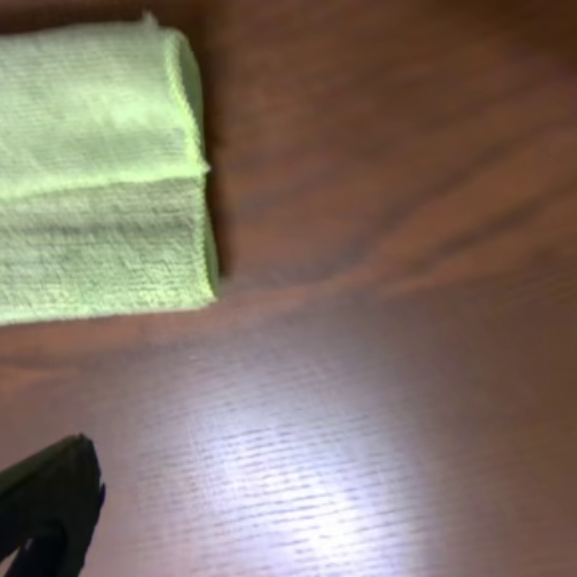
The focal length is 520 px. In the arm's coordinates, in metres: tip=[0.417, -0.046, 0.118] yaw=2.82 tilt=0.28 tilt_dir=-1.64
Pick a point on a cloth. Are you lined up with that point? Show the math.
Cloth: at (20, 167)
Going straight down, the gripper lands at: (362, 322)
Error right in the picture ≈ -0.139 m
Error up in the picture ≈ 0.063 m
Picture right, in the arm's axes = (cos(yaw), sin(yaw)) = (cos(2.82), sin(2.82)) = (-0.949, 0.316)
Picture up, in the arm's axes = (-sin(yaw), cos(yaw)) = (-0.316, -0.949)
Move = error right * picture right + error up * picture up = -0.139 * (-0.949, 0.316) + 0.063 * (-0.316, -0.949) = (0.112, -0.104) m
New position = tip + move = (0.417, -0.046) + (0.112, -0.104) = (0.529, -0.150) m
Distance to move = sqrt(0.112^2 + (-0.104)^2) = 0.153 m
Lined up (within 0.02 m)? 0.153 >= 0.02, so no
